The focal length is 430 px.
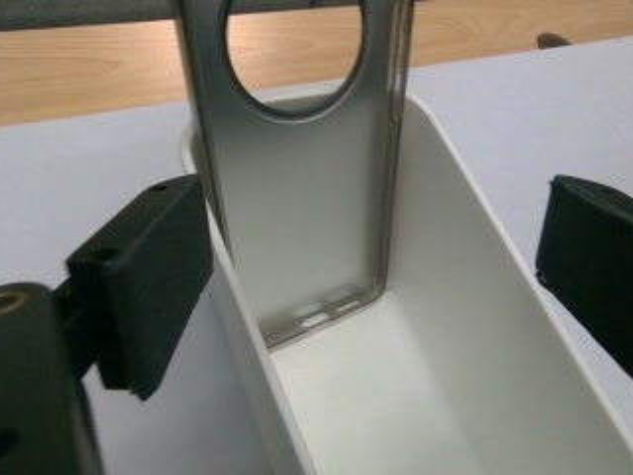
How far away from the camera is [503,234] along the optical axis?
148mm

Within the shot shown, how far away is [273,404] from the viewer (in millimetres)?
116

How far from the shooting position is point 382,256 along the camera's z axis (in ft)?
0.700

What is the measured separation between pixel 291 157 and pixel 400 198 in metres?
0.060

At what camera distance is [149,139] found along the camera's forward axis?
253 mm

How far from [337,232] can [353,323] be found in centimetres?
5.2

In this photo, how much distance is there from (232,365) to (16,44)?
0.847 ft

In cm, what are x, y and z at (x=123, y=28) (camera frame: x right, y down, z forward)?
(-13.8, -15.0, 31.7)

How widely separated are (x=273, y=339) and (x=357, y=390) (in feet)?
0.152

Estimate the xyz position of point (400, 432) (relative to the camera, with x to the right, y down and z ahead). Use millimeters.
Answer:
(39, 91, 198)

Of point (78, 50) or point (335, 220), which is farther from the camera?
point (78, 50)

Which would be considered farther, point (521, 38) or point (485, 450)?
point (521, 38)

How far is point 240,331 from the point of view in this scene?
0.135m

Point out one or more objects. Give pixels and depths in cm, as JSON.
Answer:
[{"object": "long white plastic bin", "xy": [481, 327], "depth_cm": 16.9}]

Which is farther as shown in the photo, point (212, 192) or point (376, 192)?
point (376, 192)

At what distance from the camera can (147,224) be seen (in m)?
0.080

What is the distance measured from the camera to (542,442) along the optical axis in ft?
0.505

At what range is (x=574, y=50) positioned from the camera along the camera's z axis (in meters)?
0.384
